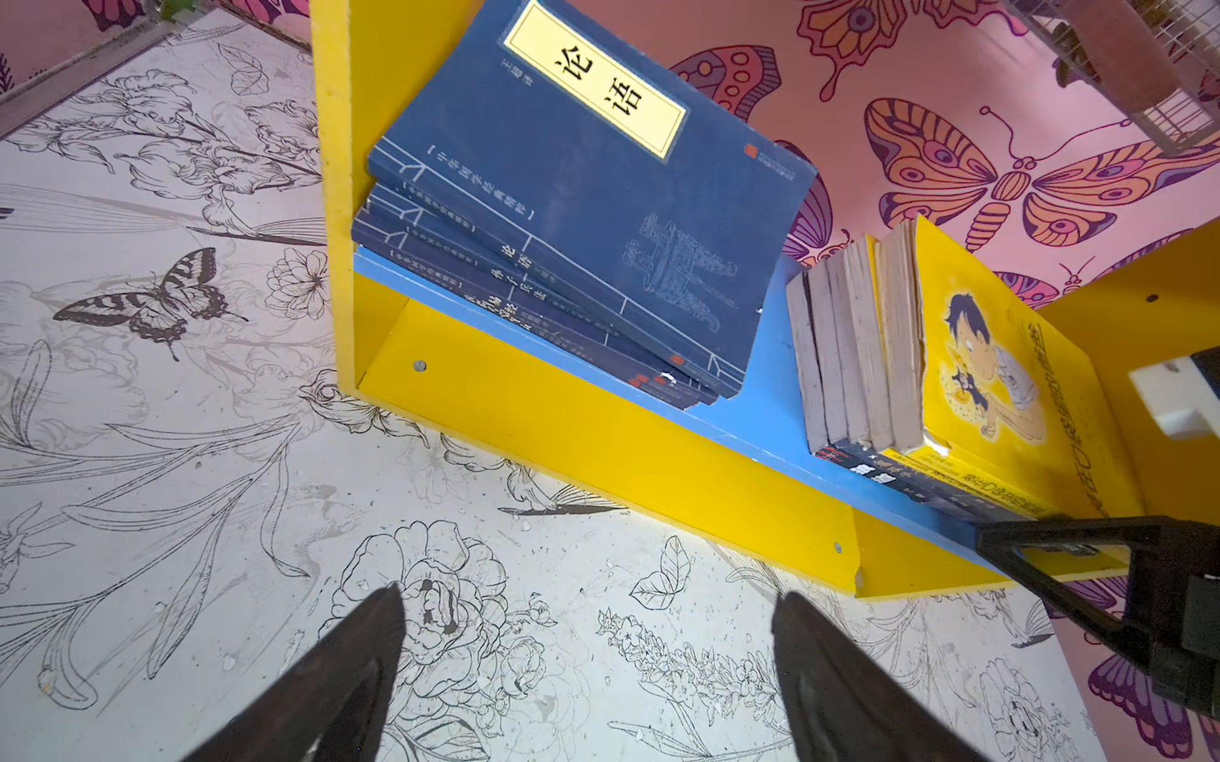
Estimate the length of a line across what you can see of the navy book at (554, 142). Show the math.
True span ≈ 18.1 cm
Edges: (440, 69), (768, 280)
Span in pixels = √((768 - 440)² + (280 - 69)²) = 390 px
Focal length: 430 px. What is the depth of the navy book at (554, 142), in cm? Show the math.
Depth = focal length × true span / span in pixels = 430 × 18.1 / 390 = 20.0 cm
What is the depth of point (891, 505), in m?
0.283
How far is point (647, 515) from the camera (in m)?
0.367
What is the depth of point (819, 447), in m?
0.265
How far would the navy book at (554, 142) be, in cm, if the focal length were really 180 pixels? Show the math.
Depth = focal length × true span / span in pixels = 180 × 18.1 / 390 = 8.4 cm
